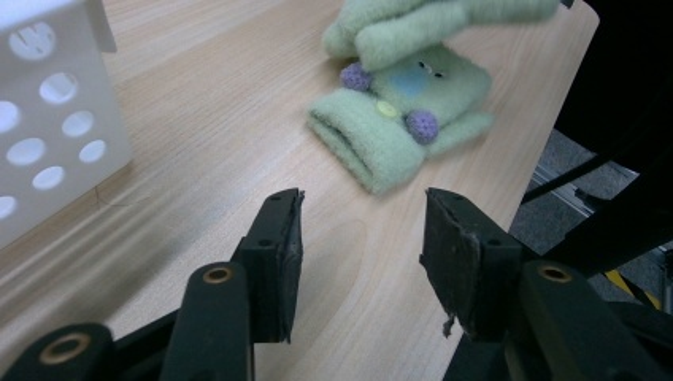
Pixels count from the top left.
range to the surface at [32, 173]	10.3 centimeters
more distant: the surface at [243, 205] or the surface at [159, 270]	the surface at [243, 205]
distance camera to the surface at [210, 200]	14.3 centimeters
proximity winner the surface at [461, 178] vs the surface at [310, 180]	the surface at [310, 180]
